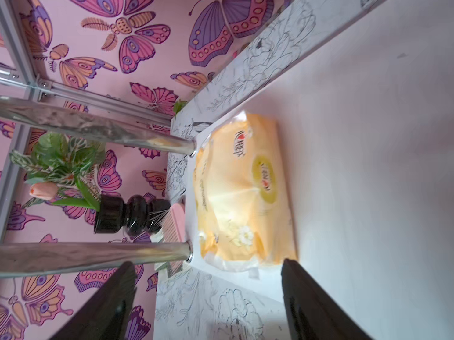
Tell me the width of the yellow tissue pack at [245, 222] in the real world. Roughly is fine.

Maybe 9 cm.

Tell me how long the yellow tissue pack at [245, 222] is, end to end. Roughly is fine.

13 cm end to end.

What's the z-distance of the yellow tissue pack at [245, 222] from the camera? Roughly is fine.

The depth is 18 cm.

